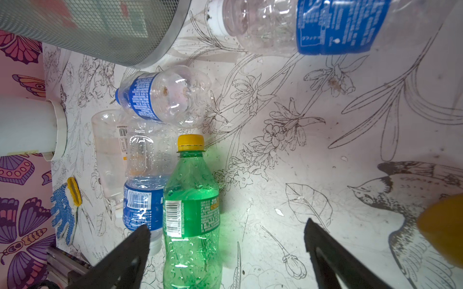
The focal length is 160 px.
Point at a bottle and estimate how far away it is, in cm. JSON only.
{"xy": [192, 213], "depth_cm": 15.9}
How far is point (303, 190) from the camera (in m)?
0.154
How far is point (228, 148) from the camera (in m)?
0.195
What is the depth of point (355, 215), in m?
0.135
